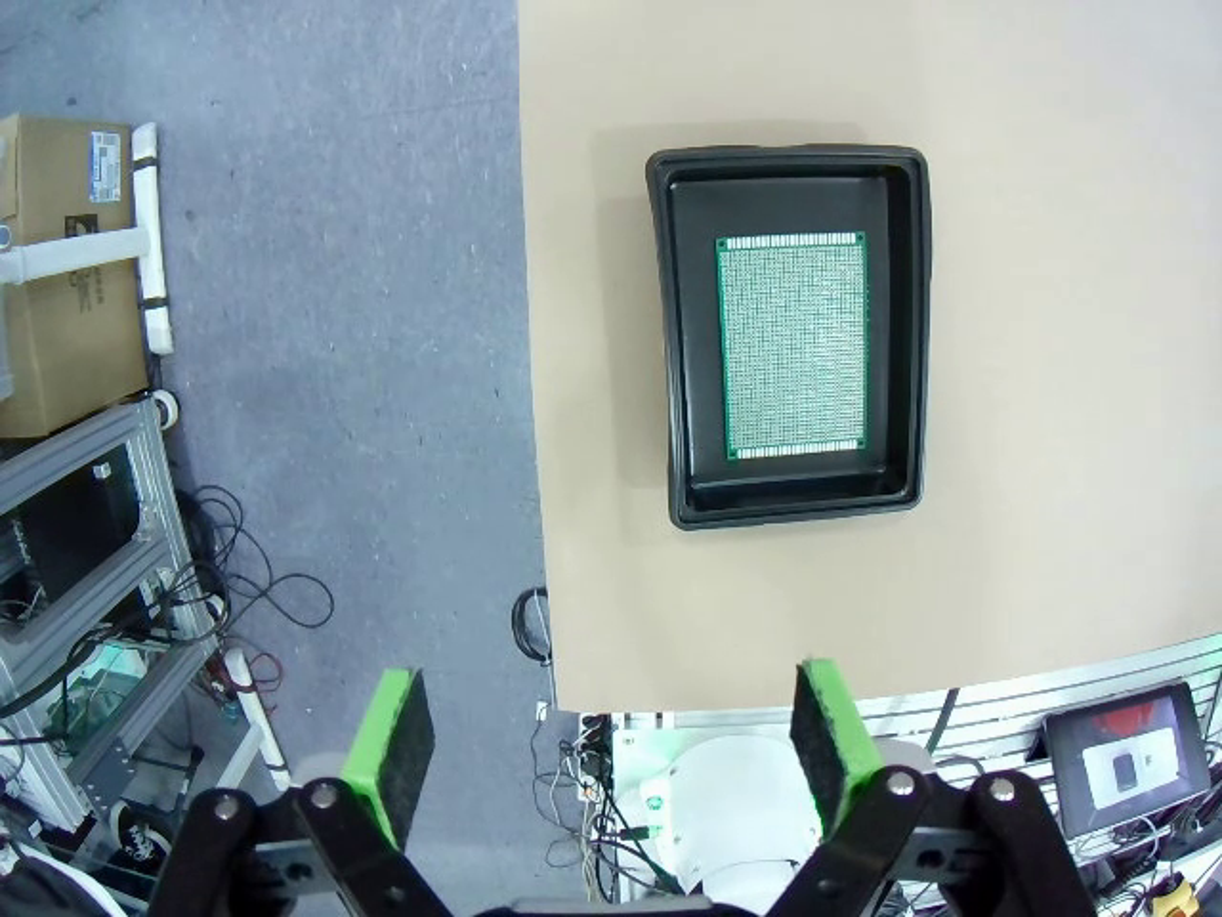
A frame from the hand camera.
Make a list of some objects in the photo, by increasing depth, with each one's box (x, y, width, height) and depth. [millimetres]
1. black plastic tray: [645, 145, 287, 384]; 325 mm
2. green perforated circuit board: [716, 233, 153, 227]; 345 mm
3. white round device: [638, 736, 183, 177]; 533 mm
4. aluminum frame cart: [0, 397, 216, 434]; 775 mm
5. cardboard box: [0, 115, 147, 322]; 994 mm

